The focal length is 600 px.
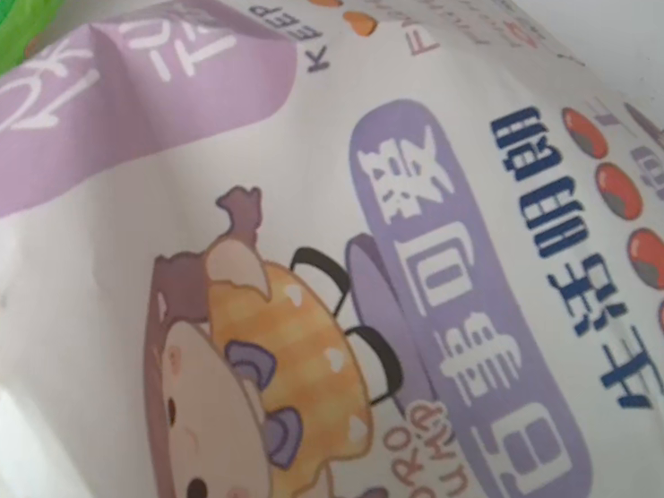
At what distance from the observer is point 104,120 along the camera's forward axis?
0.103m

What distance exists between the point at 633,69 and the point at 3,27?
0.373 metres

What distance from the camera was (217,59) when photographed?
0.432 ft

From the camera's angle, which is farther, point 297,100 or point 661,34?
point 661,34

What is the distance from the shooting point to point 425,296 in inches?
5.37

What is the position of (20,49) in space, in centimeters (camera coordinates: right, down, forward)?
(-18.7, -11.4, 33.0)

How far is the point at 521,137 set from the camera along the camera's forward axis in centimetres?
16.4

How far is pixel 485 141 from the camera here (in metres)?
0.160

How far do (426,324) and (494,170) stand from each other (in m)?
0.043

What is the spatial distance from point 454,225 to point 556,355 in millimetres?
32

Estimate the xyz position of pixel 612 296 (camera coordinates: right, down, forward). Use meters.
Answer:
(0.058, 0.009, 0.152)

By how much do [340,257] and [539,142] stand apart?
0.208 feet

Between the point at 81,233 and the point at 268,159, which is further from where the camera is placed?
the point at 268,159

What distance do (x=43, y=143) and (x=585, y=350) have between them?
0.382 ft

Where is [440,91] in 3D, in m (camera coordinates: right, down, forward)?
(0.025, -0.037, 0.162)

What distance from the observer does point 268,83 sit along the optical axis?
0.137m

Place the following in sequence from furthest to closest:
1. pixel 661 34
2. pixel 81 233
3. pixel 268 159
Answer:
pixel 661 34, pixel 268 159, pixel 81 233

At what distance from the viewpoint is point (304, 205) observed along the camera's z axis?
0.131m

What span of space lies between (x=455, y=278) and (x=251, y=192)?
0.048m

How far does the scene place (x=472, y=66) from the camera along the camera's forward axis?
0.171 meters

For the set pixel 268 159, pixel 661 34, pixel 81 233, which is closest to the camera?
pixel 81 233

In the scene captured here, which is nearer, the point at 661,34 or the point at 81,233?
the point at 81,233

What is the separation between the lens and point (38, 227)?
8.2 centimetres
